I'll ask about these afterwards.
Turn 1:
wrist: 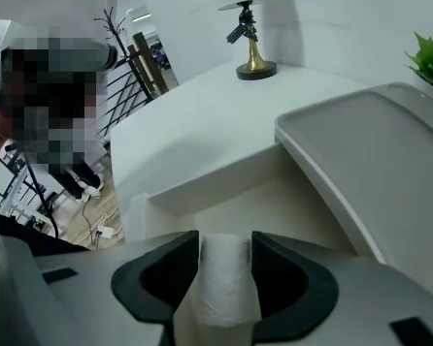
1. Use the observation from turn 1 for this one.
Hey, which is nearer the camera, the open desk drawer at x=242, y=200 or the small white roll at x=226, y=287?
The small white roll.
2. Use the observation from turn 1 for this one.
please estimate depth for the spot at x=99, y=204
1.318 m.
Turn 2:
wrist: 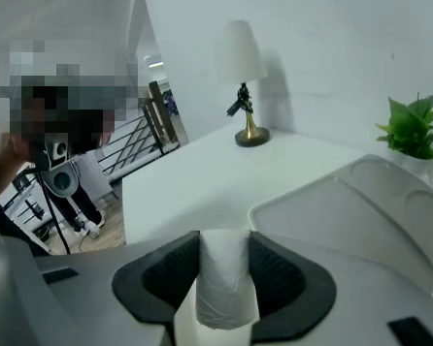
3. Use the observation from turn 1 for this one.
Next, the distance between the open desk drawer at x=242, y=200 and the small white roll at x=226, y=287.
0.097 m.
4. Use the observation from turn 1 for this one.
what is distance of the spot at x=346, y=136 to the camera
0.086 m.
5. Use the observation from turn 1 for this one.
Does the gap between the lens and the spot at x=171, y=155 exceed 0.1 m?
Yes.
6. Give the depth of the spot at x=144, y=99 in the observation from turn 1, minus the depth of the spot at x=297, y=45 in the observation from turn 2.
2.089 m.
